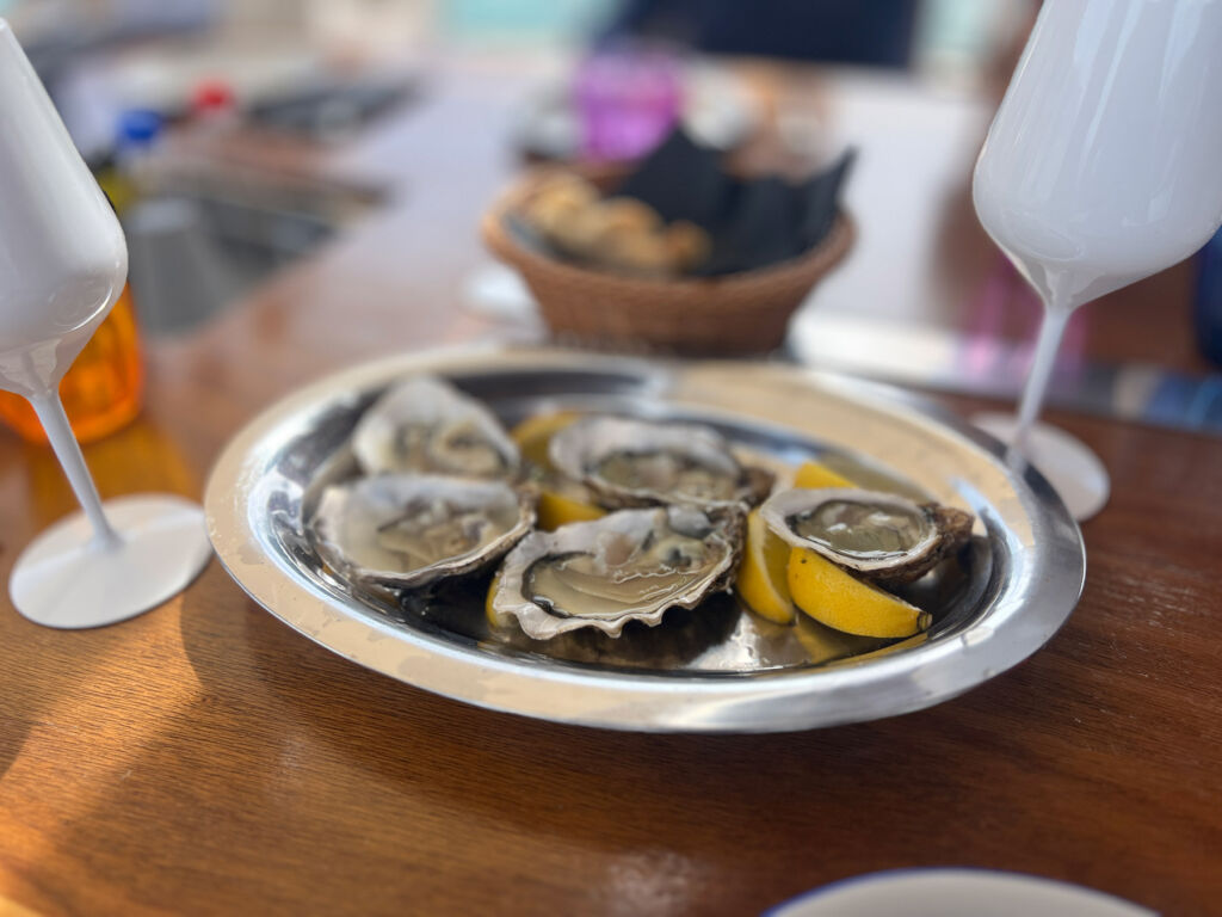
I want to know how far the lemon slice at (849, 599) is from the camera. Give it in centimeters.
49.8 centimeters
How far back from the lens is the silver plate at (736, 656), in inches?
19.9 inches
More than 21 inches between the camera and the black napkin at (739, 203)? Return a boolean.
True
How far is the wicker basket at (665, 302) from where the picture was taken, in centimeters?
65.6 centimeters
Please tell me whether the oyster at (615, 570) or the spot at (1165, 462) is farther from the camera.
The spot at (1165, 462)
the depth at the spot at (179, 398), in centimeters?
70.2 centimeters
